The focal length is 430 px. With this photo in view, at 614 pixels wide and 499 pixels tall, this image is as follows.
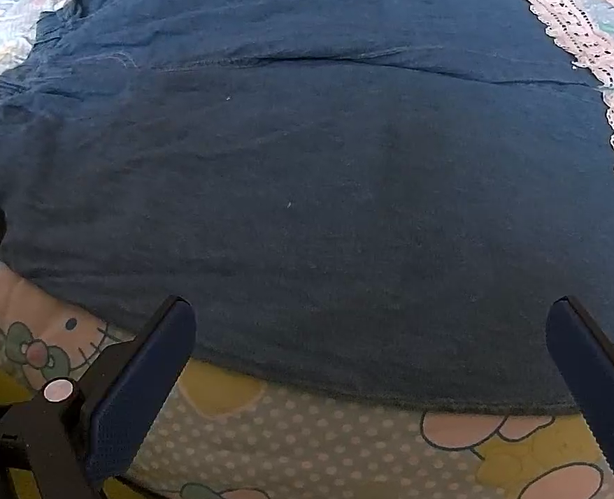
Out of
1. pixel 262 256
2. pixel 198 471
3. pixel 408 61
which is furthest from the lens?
pixel 408 61

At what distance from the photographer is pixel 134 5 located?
0.316 m

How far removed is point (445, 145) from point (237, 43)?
0.165 m

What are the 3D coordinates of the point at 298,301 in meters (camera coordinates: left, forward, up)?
(0.004, 0.177, -0.021)

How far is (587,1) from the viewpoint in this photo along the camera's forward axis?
31.6 centimetres

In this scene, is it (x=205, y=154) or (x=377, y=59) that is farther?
(x=377, y=59)

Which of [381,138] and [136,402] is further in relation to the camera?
[381,138]

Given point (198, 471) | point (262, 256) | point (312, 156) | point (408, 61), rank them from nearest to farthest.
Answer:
1. point (198, 471)
2. point (262, 256)
3. point (312, 156)
4. point (408, 61)

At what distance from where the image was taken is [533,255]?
17.6cm

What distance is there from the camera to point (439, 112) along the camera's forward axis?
0.227 metres

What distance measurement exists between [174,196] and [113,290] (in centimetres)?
5.7

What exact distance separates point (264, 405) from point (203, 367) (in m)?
0.030

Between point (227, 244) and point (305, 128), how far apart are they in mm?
80

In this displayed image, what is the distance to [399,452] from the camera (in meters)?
0.149

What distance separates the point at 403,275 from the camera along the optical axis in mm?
178

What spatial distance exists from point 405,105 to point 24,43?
39.2 centimetres

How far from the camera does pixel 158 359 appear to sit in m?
0.091

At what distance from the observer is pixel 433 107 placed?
22.9 cm

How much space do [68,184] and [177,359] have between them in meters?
0.169

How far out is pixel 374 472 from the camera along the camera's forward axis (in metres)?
0.148

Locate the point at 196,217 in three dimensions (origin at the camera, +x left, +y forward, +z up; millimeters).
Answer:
(53, 203, 15)

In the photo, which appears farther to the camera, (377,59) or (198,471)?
(377,59)

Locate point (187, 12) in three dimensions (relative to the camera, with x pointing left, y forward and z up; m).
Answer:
(0.103, 0.304, 0.187)
